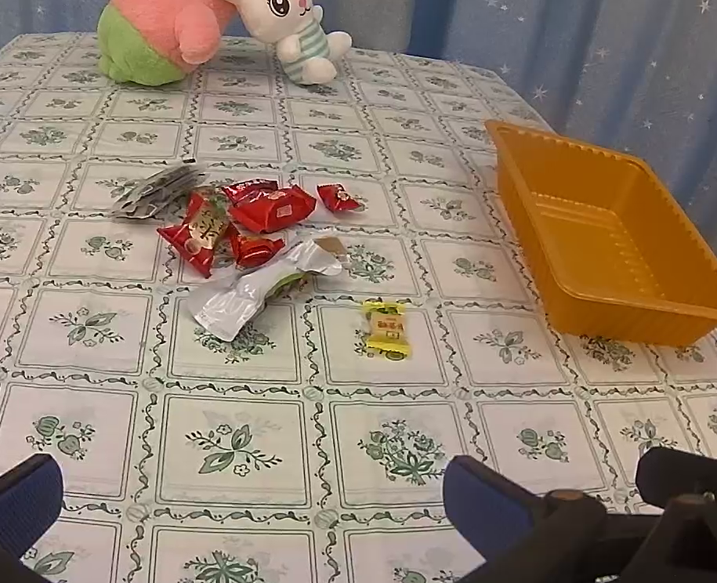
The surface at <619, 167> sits 613 mm from the camera.
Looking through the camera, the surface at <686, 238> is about 520 mm away.
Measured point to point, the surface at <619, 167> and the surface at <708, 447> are 338 mm apart.
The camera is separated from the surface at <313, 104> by 672 mm.
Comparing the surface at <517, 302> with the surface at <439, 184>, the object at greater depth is the surface at <439, 184>.
